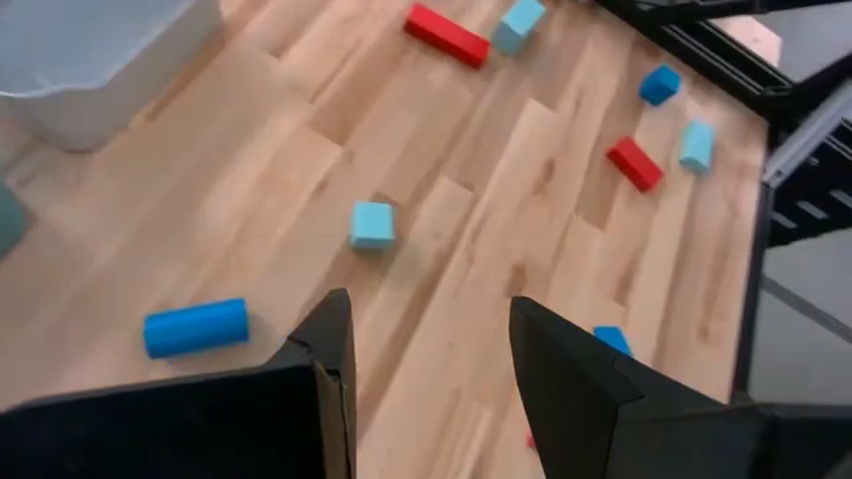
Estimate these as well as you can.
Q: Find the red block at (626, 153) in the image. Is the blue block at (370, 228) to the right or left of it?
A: Left
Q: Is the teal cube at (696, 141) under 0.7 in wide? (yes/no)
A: No
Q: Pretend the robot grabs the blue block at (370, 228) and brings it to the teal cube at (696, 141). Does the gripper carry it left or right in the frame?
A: Right
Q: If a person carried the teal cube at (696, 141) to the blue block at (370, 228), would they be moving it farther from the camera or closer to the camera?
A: Closer
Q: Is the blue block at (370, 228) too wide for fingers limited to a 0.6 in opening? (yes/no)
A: Yes
